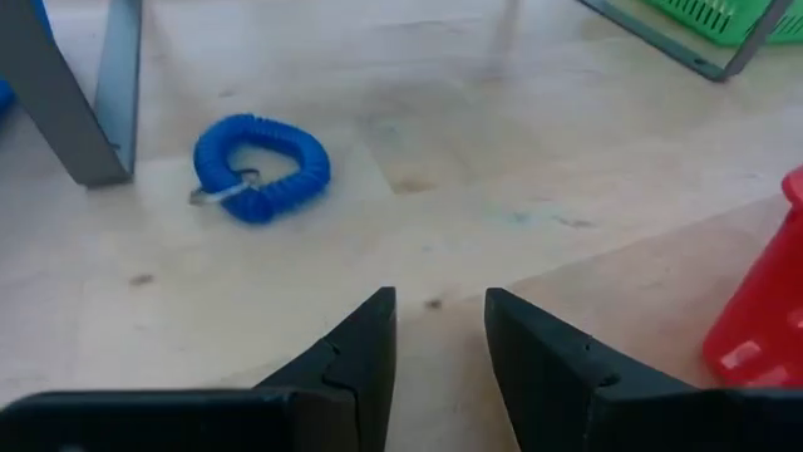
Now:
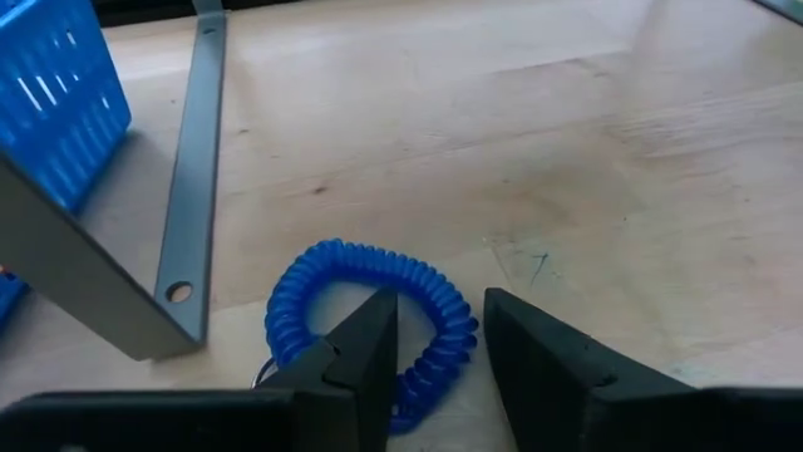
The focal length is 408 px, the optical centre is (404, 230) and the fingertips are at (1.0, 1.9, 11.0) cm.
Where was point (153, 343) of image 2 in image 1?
[93, 167]
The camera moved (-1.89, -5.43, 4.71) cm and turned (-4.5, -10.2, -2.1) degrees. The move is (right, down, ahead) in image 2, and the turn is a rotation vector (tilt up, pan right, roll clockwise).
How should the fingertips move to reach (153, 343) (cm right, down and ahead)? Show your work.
In image 1: (93, 167)
Lens distortion: small
With the camera's turn undone = (93, 167) rotated by (4.5, 10.2, 2.1) degrees = (194, 133)
Disparity in y = 133 - 343 = -210 px
Pixels from centre = 133 - 230 = -97 px
Depth = (focal length * move down - pixels from centre * move ahead) / disparity = (408 * (-5.43) - (-97) * 4.71) / (-210) = (-2215.44 - (-456.87)) / (-210) = -1758.57 / (-210) = 8.4 cm
Right of the camera = (x - centre x) * depth / focal length = (153 - 404) * 8.4 / 408 = -5.2 cm
Down from the camera = (y - centre y) * depth / focal length = (343 - 230) * 8.4 / 408 = 2.3 cm
Offset = (right, down, depth) - fingertips = (-5.2, 2.3, 8.4) - (1.0, 1.9, 11.0) = (-6.2, 0.4, -2.6) cm
Is that point where the fingertips would close? no
